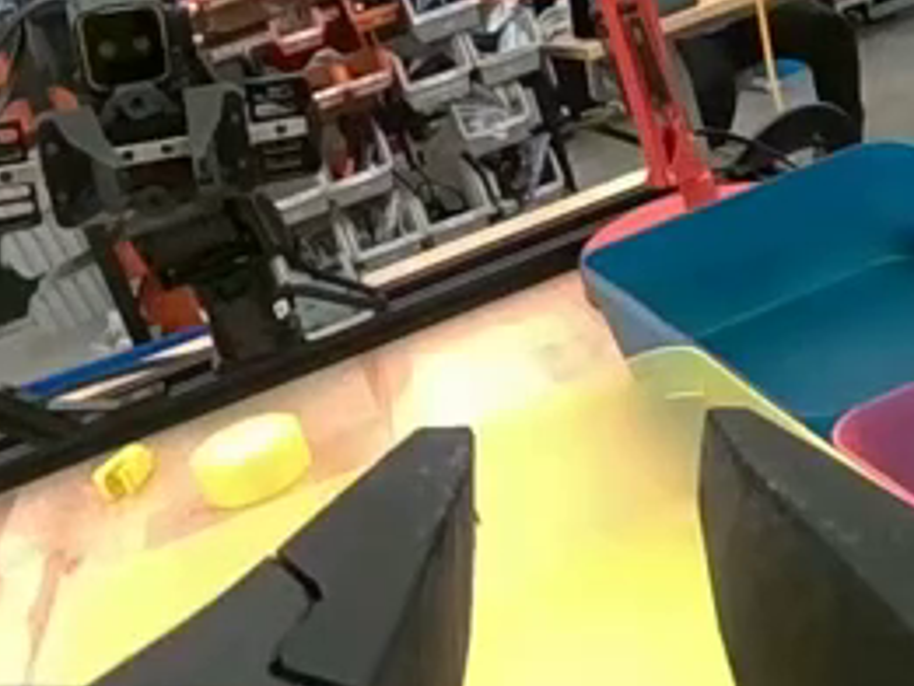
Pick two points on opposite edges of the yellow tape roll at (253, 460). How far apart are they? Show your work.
Physical size ≈ 6.0 cm
Edge pixels: (200, 486), (304, 435)
Size in pixels = √((304 - 200)² + (486 - 435)²) = 116 px
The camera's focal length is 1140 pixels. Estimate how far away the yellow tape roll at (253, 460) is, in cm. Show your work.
Distance = focal length × physical size / size in pixels = 1140 × 6.0 / 116 = 59.0 cm
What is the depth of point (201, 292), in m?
0.74
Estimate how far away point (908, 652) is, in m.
0.07
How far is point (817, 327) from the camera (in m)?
0.58
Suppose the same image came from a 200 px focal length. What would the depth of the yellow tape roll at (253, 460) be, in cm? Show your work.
Distance = focal length × physical size / size in pixels = 200 × 6.0 / 116 = 10.3 cm
